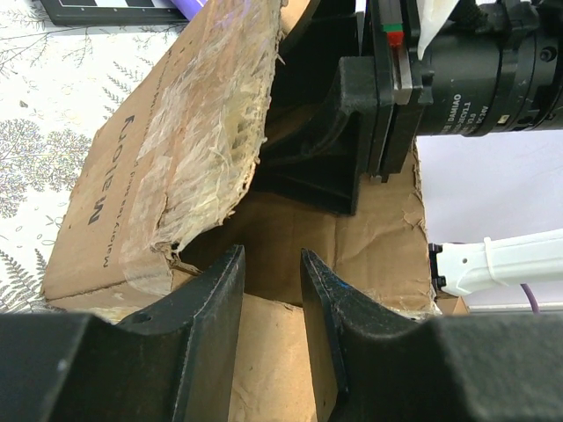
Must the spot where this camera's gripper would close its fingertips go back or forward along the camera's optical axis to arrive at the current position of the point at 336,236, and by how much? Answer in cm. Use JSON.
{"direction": "forward", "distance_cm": 5.3}

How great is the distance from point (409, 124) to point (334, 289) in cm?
8.3

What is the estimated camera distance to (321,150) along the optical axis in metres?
0.15

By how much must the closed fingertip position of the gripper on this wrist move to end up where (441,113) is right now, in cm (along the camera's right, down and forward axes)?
(7.5, -6.2, 0.2)

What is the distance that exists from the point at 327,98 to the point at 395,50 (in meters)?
0.03

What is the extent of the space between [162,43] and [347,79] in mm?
381

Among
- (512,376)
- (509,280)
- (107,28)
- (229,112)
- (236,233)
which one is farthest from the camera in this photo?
(509,280)

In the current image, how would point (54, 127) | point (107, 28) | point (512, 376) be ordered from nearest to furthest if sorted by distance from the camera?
point (512, 376) < point (54, 127) < point (107, 28)

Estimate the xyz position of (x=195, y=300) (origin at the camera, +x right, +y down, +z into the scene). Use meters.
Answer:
(-0.020, 0.022, 0.088)

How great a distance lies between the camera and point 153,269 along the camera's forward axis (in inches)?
4.92

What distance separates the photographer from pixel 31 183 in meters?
0.29

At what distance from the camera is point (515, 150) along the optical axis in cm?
62.8

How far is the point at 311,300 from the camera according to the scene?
9.3cm

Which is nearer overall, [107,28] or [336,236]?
[336,236]

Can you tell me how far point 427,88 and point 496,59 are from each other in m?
0.04

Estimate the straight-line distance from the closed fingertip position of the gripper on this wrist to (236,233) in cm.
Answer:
10.9

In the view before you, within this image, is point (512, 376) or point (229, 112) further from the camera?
point (229, 112)

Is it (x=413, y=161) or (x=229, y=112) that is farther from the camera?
(x=413, y=161)

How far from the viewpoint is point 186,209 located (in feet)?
0.38

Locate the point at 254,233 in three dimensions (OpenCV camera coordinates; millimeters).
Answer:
(-14, 14, 244)

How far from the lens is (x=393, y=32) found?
0.12 metres

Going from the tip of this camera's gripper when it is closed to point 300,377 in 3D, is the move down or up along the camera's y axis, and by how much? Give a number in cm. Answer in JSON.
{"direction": "down", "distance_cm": 5.7}

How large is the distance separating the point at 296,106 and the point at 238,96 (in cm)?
12.2

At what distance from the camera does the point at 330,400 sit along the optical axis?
6.8cm

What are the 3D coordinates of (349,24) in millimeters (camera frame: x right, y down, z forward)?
(39, -99, 178)

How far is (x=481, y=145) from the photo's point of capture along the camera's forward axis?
656 millimetres

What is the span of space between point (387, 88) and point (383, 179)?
9.1 centimetres
